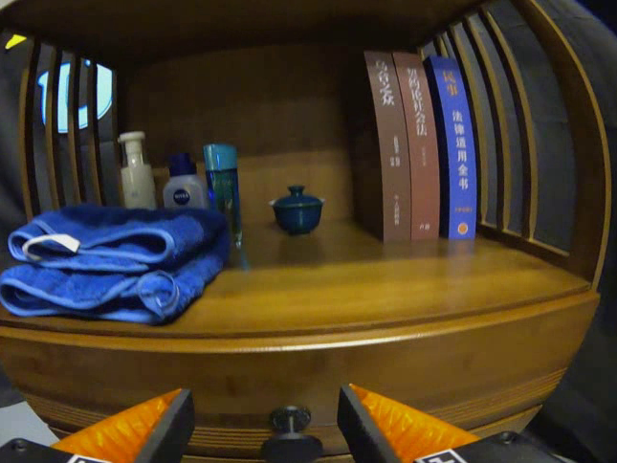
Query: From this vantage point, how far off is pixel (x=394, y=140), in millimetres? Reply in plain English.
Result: From where the picture was taken, pixel (x=394, y=140) is about 334 mm away.
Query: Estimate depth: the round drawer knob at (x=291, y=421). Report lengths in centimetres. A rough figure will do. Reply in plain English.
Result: The range from the camera to the round drawer knob at (x=291, y=421) is 16 cm.
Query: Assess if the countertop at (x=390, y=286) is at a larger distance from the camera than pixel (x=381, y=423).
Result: Yes
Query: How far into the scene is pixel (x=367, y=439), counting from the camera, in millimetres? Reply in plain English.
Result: The camera sees pixel (x=367, y=439) at a depth of 88 mm.
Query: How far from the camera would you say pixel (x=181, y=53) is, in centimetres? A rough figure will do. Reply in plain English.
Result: The z-distance from the camera to pixel (x=181, y=53) is 43 cm.
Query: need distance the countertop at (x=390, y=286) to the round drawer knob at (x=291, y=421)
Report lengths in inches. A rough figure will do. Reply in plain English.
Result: From the countertop at (x=390, y=286) to the round drawer knob at (x=291, y=421) it is 5 in.
